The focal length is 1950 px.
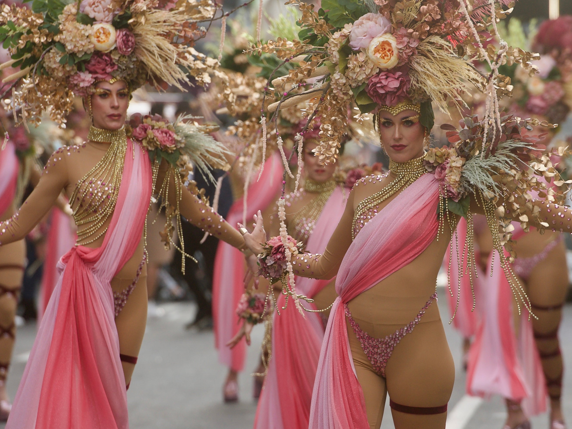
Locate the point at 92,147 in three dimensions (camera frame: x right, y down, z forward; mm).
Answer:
(-838, -290, 8465)

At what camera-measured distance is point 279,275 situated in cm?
757

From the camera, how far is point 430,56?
693 cm

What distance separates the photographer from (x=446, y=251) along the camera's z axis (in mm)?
7464

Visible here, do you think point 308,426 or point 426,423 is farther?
point 308,426

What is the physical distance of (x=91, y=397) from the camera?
7896mm

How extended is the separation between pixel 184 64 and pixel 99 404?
5.35ft

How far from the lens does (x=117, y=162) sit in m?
8.36

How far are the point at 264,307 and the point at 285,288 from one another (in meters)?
1.84

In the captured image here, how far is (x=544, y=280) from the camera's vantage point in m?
11.4

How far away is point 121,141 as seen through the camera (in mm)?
8504

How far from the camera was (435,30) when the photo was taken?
22.7 ft

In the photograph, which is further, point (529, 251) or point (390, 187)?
point (529, 251)

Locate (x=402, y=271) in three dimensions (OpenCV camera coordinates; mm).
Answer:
(417, 203, 6996)

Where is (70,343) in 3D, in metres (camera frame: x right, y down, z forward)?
(-0.87, 0.52, 7.88)

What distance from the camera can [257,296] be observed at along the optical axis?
964 cm

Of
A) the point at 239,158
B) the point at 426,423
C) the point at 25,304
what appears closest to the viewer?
the point at 426,423

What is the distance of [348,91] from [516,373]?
469 centimetres

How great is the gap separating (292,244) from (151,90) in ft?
16.5

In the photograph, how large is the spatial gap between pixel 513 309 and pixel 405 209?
17.6 feet

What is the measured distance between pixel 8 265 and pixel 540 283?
3.56 m

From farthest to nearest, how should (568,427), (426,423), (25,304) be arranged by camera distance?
(25,304) → (568,427) → (426,423)
